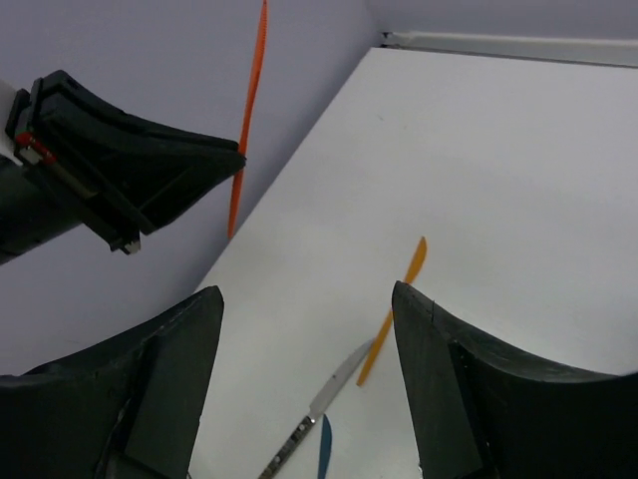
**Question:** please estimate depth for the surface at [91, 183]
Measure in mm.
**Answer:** 232 mm.

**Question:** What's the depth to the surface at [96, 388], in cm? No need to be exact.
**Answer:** 7 cm.

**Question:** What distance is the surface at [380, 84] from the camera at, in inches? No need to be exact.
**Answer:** 25 in.

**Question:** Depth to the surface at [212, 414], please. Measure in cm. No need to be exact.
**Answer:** 53 cm.

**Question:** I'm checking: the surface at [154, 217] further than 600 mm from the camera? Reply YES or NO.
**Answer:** NO.

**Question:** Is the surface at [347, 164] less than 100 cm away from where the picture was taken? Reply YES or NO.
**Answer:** YES.

